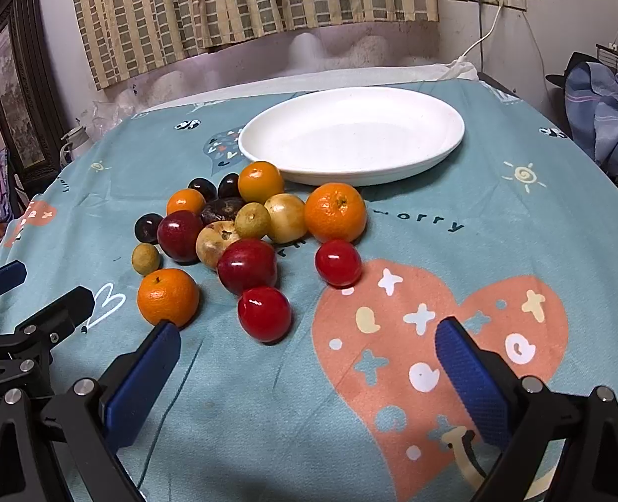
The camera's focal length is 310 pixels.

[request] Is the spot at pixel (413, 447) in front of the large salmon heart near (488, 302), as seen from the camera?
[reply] Yes.
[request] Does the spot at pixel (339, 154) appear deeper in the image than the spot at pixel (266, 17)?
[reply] No.
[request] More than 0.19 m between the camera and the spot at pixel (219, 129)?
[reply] Yes.
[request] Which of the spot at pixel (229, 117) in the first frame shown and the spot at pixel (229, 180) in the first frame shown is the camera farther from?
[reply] The spot at pixel (229, 117) in the first frame shown.
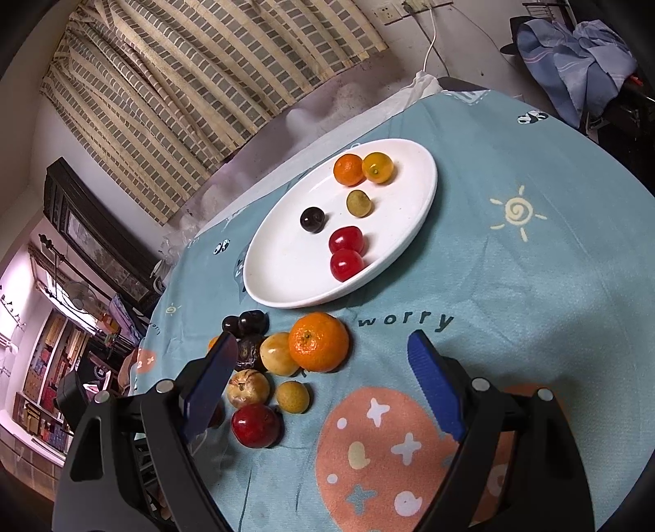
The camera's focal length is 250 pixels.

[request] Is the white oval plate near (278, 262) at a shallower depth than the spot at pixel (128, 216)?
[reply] Yes.
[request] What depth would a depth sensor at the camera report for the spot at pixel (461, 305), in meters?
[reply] About 0.143 m.
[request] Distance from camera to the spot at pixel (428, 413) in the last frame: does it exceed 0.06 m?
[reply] Yes.
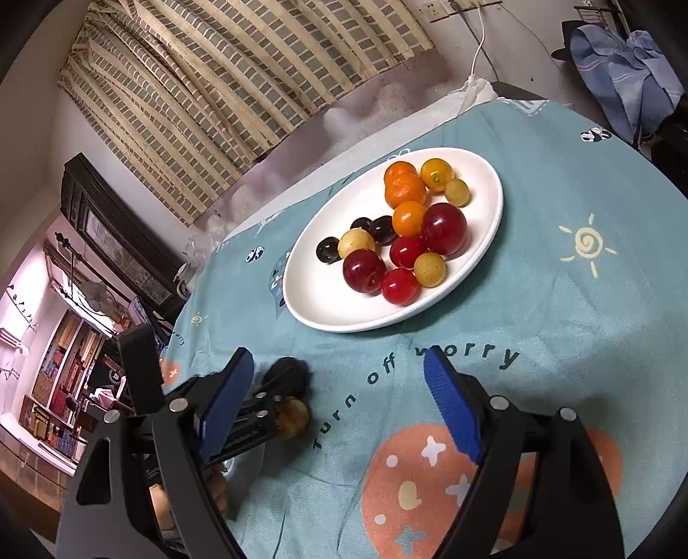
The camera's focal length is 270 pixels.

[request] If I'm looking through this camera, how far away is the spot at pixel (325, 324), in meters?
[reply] About 0.220 m.
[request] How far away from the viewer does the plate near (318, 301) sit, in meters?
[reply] About 0.279 m.
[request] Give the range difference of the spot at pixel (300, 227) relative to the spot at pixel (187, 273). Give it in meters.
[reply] About -0.591 m.
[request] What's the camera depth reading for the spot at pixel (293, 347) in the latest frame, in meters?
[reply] About 0.271 m.
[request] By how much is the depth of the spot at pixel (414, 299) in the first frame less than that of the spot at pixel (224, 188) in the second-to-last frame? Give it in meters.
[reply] 0.996 m.
